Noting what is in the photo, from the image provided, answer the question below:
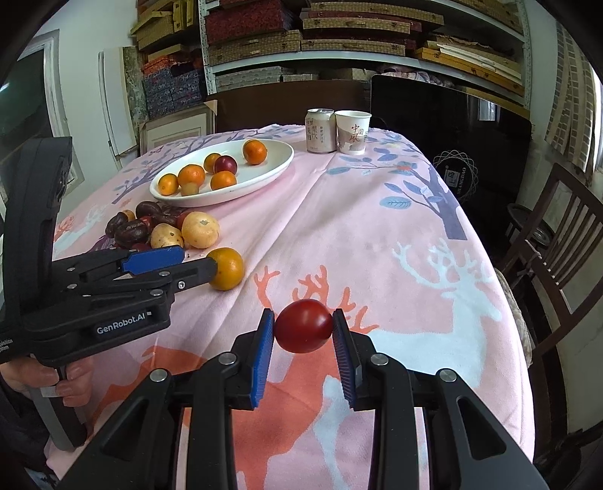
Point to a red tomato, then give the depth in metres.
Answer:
(303, 331), 0.108 metres

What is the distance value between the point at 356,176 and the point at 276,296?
0.782 feet

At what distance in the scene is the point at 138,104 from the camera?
3.556 ft

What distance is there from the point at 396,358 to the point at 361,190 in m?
0.224

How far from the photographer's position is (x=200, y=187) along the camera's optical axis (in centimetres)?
34.8

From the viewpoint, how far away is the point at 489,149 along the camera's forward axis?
0.825 meters

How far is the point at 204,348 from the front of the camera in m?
0.156

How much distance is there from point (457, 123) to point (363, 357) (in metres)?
1.254

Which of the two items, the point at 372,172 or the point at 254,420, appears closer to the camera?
the point at 254,420

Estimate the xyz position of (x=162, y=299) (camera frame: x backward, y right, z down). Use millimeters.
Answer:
(-96, -68, 21)

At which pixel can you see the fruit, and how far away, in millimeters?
(226,268), 184 millimeters

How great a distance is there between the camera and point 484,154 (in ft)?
2.802

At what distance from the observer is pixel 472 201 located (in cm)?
102.6

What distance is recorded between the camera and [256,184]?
295 mm

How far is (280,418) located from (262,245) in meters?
0.165

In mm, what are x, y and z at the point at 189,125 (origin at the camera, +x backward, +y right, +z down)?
(-1123, -692, -798)

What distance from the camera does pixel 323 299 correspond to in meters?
0.186

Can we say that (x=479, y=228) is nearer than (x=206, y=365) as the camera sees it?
No

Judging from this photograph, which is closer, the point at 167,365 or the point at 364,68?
the point at 167,365
